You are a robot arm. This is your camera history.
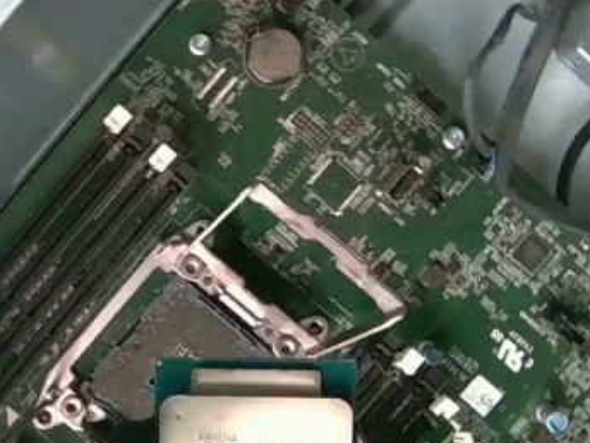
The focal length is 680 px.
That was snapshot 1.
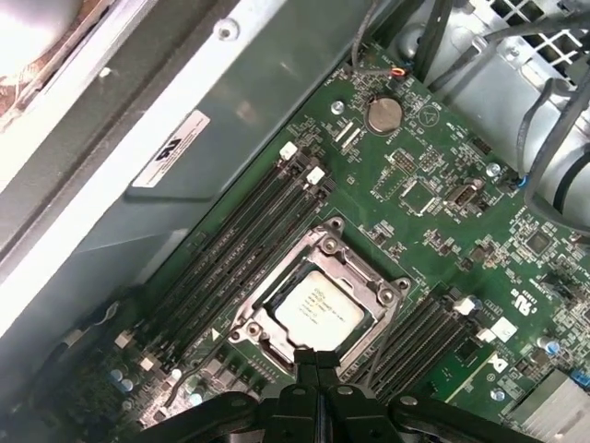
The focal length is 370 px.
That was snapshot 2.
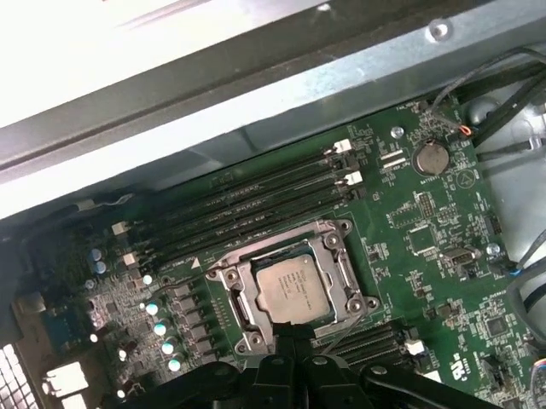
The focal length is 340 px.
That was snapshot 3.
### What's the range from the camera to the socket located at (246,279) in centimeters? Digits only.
22.2

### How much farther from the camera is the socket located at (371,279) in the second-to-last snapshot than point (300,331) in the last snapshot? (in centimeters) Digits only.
7.7

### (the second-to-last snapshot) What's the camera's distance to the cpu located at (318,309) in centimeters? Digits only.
22.1

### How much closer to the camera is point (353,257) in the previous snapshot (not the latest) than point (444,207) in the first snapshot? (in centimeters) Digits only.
4.4

